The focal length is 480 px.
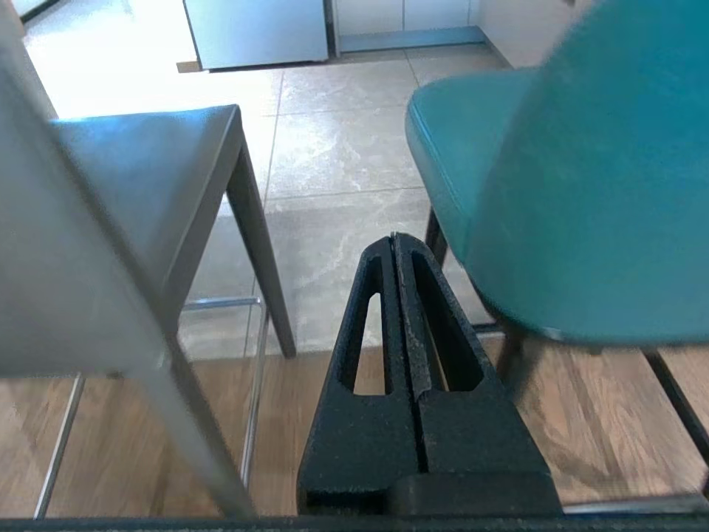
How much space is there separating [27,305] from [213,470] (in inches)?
10.99

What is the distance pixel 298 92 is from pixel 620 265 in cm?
200.5

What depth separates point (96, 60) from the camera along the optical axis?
2.523 metres

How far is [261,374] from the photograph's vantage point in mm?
984

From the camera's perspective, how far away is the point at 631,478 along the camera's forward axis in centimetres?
83.4

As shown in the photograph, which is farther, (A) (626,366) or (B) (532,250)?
(A) (626,366)

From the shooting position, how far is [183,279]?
450mm

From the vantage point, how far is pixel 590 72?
225 millimetres

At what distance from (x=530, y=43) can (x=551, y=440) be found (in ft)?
4.782

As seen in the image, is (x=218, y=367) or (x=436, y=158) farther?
(x=218, y=367)

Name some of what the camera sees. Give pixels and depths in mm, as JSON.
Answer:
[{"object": "teal stool", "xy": [643, 171], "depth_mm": 243}, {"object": "grey stool", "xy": [14, 221], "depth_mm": 282}]

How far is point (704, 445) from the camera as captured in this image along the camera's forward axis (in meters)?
0.675

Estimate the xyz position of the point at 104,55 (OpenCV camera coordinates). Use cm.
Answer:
(-135.0, -113.7, 257.5)

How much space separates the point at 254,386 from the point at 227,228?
586 mm

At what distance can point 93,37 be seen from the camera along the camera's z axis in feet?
9.170

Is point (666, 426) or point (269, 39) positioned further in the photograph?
point (269, 39)

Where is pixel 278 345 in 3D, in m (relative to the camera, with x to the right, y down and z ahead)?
(-0.174, 0.181, 1.093)

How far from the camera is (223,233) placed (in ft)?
4.584
